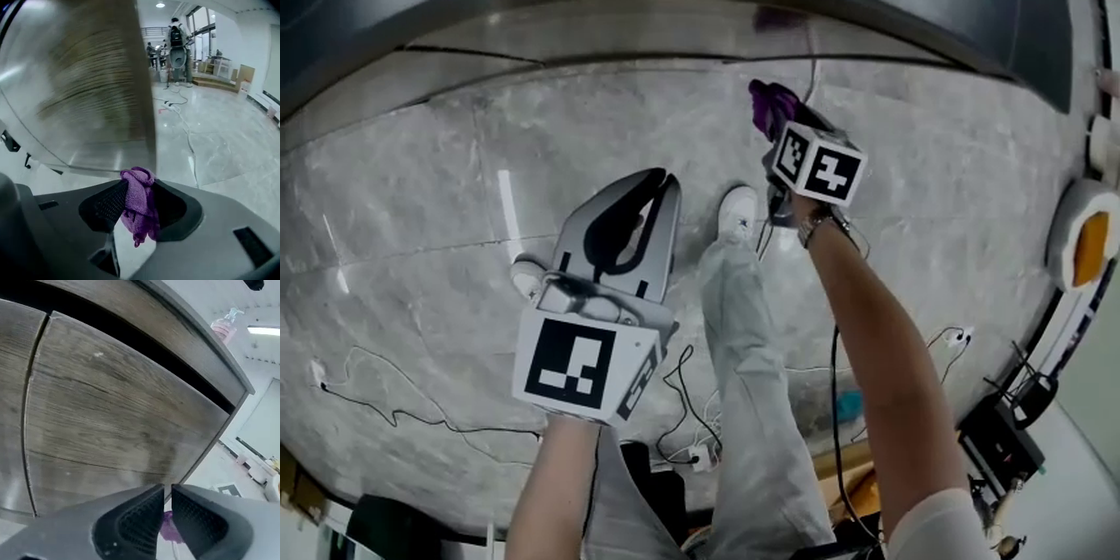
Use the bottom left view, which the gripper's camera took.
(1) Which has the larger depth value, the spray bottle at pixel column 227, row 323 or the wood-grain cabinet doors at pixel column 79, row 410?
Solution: The spray bottle.
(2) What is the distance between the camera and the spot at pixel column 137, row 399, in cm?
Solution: Around 18.3 centimetres.
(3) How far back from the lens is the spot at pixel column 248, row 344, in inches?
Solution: It's 92.1 inches away.
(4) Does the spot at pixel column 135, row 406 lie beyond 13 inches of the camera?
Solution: no
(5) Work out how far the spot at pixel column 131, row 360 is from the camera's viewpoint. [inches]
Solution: I'd estimate 6.1 inches.
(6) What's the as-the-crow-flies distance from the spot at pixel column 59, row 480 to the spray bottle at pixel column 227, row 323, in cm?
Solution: Just about 52.8 centimetres.
